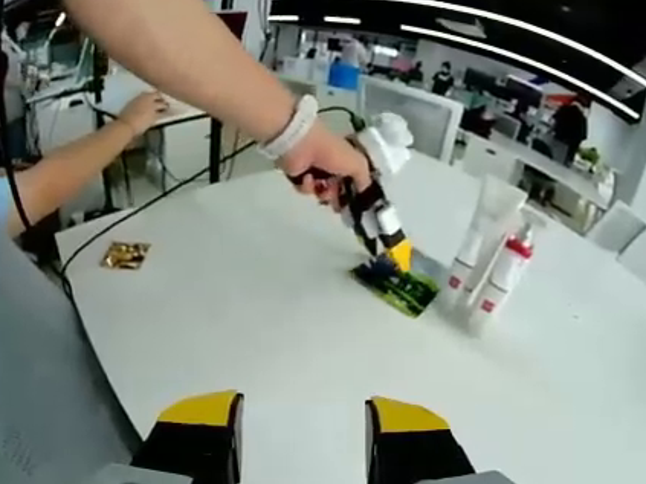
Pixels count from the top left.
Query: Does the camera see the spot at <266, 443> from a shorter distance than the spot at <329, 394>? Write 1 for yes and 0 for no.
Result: 1
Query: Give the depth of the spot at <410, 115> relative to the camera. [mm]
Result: 1190 millimeters
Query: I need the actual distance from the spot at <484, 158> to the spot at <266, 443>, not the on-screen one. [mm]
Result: 2356 millimeters
